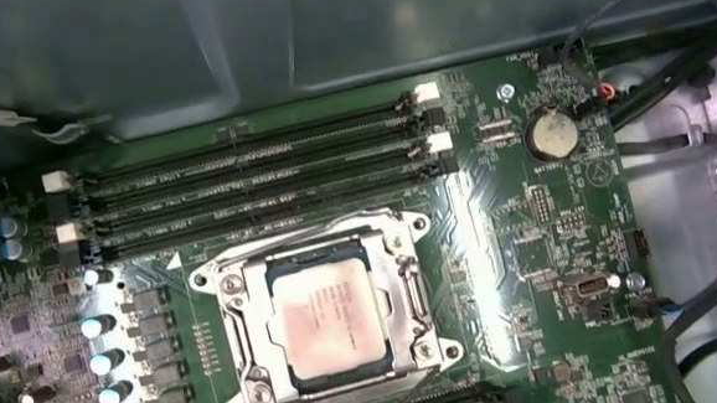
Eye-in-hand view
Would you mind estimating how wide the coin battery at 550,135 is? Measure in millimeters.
23
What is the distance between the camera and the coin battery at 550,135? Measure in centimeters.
20.9
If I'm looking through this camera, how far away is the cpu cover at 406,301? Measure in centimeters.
20.3
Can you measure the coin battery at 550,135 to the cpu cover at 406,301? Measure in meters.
0.094
